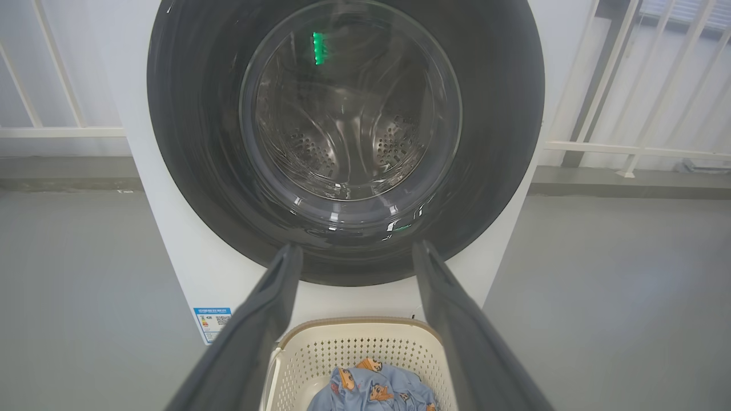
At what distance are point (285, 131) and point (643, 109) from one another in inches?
65.03

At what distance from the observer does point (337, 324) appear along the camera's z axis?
508mm

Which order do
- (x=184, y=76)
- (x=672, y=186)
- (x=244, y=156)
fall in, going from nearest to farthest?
(x=184, y=76) < (x=244, y=156) < (x=672, y=186)

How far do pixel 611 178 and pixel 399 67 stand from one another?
1543mm

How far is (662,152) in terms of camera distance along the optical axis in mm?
1324

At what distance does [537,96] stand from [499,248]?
0.291 meters

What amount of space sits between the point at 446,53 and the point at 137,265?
3.059 ft

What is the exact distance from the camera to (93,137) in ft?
3.419

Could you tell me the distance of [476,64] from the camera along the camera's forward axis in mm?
330

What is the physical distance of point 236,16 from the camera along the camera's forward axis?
0.293 m

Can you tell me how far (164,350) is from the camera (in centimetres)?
56.7

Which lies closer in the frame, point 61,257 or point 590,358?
point 590,358

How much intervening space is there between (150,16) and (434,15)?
316 mm

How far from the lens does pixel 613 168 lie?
4.684 feet

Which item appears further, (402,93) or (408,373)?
(408,373)

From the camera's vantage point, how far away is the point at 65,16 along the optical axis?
80.4cm

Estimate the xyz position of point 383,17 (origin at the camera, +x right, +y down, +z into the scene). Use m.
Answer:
(0.023, -0.210, 0.319)

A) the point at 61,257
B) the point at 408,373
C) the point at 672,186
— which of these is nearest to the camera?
the point at 408,373

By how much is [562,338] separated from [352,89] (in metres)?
0.718

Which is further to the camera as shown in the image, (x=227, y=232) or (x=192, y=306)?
(x=192, y=306)

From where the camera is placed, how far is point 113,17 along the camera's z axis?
0.296 m

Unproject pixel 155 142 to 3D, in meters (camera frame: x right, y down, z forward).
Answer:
(-0.276, -0.075, 0.366)

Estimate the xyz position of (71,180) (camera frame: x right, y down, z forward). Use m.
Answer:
(-1.073, -0.073, 0.985)
